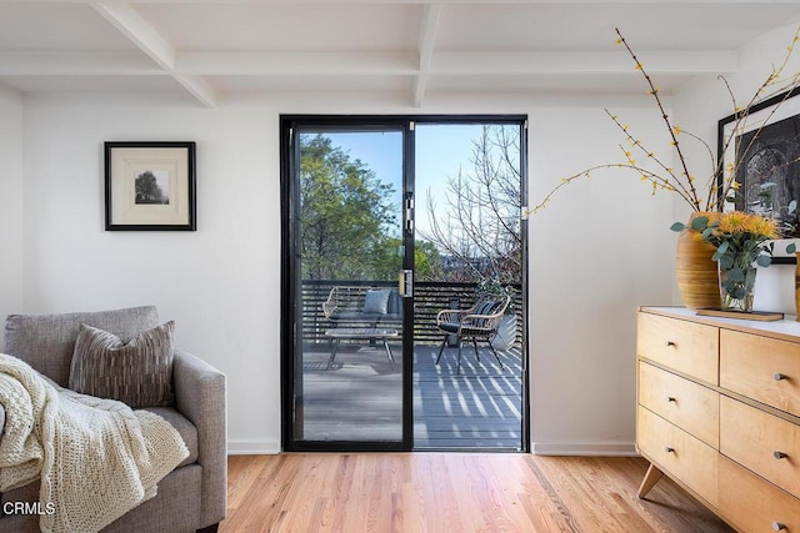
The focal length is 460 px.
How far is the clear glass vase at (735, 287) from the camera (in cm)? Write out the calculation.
Opposite edges: (738, 267), (738, 311)
Real size ≈ 18.4 cm
Apparent size = 311 − 267 = 44 px
Distance = focal length × real size / apparent size = 460 × 18.4 / 44 = 192.4 cm
